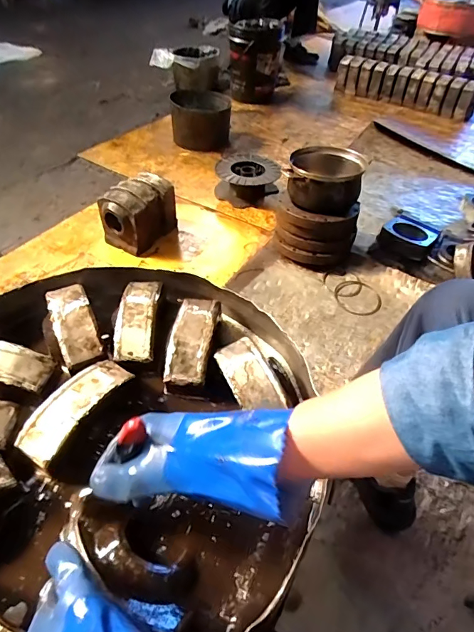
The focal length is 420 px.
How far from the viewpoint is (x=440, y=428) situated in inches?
11.25

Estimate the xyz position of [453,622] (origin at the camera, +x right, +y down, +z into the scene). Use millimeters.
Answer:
(358, 507, 692)

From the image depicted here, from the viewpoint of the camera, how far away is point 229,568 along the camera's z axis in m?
0.47

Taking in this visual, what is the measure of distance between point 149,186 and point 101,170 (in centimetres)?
51.5

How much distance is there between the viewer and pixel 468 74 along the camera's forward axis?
203.3cm

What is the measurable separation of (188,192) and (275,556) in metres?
1.35

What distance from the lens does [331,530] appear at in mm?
784

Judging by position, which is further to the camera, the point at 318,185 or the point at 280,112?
the point at 280,112

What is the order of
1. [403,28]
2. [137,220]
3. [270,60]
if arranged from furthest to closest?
[403,28], [270,60], [137,220]

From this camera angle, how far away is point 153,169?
1710 mm

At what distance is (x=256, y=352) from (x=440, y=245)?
93.6cm

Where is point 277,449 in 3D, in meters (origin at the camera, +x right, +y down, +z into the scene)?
(0.032, 0.106, 0.331)

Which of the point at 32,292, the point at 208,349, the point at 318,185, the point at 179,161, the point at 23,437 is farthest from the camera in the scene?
the point at 179,161

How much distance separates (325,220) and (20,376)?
0.87 metres

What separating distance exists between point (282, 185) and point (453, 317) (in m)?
1.15

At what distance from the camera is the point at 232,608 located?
0.43 m

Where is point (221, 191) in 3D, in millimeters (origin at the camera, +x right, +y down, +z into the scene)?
(-55, -446, 1493)

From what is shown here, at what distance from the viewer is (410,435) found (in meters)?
0.30

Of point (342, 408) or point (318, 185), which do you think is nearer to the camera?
point (342, 408)

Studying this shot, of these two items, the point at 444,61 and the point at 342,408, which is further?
the point at 444,61

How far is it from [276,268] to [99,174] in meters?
0.92

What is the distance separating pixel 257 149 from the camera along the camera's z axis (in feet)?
5.71

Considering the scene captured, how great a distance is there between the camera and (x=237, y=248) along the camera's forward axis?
4.439ft
